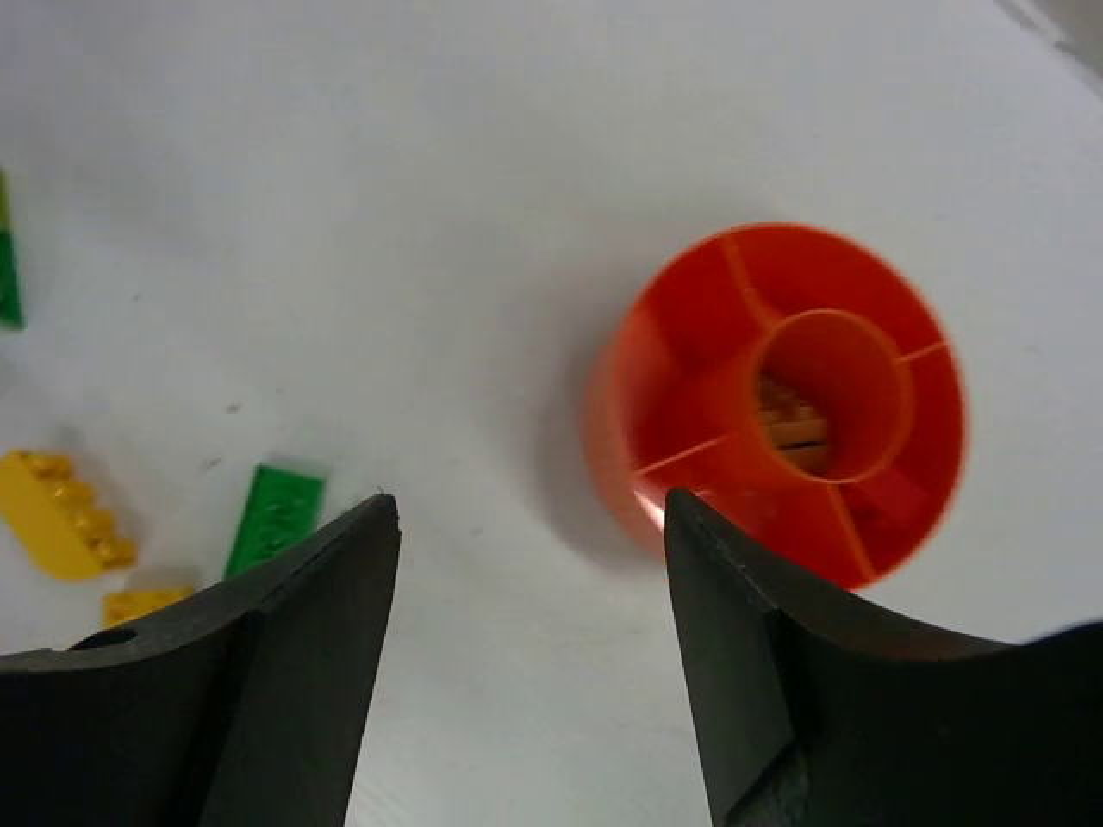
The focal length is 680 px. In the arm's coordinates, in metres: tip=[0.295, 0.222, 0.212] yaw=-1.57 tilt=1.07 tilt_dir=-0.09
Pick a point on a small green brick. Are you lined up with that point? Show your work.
Small green brick: at (285, 498)
Going straight down, the gripper lands at: (484, 530)
Gap right in the image ≈ -0.091 m
Gap up in the image ≈ 0.015 m
Image right, in the arm's axes = (cos(yaw), sin(yaw)) = (cos(-1.57), sin(-1.57)) = (0.001, -1.000)
Image up, in the arm's axes = (-sin(yaw), cos(yaw)) = (1.000, 0.001)
Move = gap right * image right + gap up * image up = -0.091 * (0.001, -1.000) + 0.015 * (1.000, 0.001) = (0.015, 0.091) m
Target = tip + move = (0.295, 0.222) + (0.015, 0.091) = (0.310, 0.313) m
Length of the move = sqrt(0.015^2 + 0.091^2) = 0.092 m
Lined up (within 0.02 m)? 0.092 >= 0.02, so no
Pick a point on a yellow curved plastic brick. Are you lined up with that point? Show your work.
Yellow curved plastic brick: at (47, 507)
Going straight down, the gripper lands at: (484, 530)
Gap right in the image ≈ -0.180 m
Gap up in the image ≈ 0.009 m
Image right, in the arm's axes = (cos(yaw), sin(yaw)) = (cos(-1.57), sin(-1.57)) = (0.001, -1.000)
Image up, in the arm's axes = (-sin(yaw), cos(yaw)) = (1.000, 0.001)
Move = gap right * image right + gap up * image up = -0.180 * (0.001, -1.000) + 0.009 * (1.000, 0.001) = (0.009, 0.180) m
Target = tip + move = (0.295, 0.222) + (0.009, 0.180) = (0.304, 0.402) m
Length of the move = sqrt(0.009^2 + 0.180^2) = 0.180 m
Lined up (within 0.02 m)? 0.180 >= 0.02, so no
